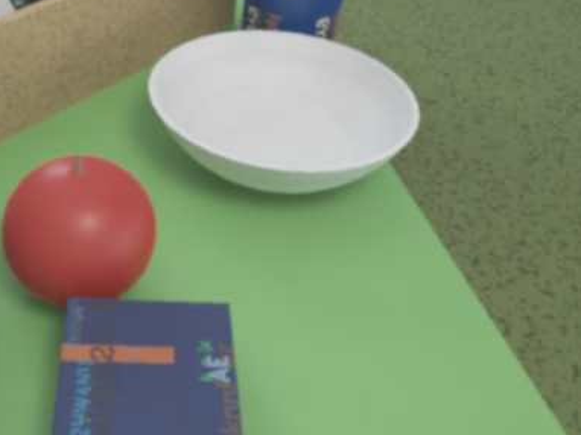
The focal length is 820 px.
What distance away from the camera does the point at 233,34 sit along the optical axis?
515 millimetres

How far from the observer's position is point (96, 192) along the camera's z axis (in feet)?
1.118

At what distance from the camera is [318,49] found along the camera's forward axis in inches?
20.63

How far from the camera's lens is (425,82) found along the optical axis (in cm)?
58.7

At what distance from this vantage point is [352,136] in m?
0.502

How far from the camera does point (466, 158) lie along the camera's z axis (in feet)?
1.701
